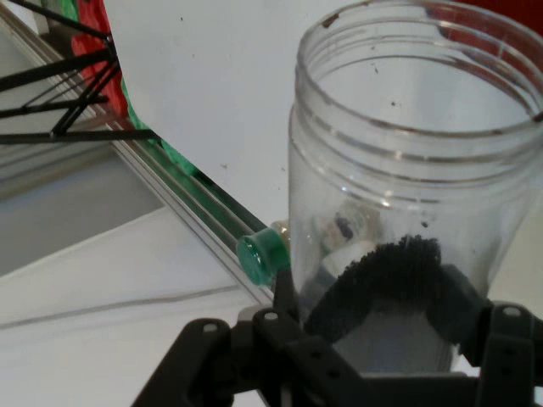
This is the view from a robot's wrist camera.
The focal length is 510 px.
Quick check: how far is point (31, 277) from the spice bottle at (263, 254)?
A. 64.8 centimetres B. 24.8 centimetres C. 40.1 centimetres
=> A. 64.8 centimetres
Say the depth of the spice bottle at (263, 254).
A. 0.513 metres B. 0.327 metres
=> B. 0.327 metres
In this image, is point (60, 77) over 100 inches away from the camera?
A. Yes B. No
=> B. No
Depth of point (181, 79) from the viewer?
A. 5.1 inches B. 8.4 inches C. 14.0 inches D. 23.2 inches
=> D. 23.2 inches
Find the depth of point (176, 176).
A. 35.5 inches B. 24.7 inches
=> A. 35.5 inches
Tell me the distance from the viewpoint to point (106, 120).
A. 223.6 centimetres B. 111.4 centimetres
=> B. 111.4 centimetres
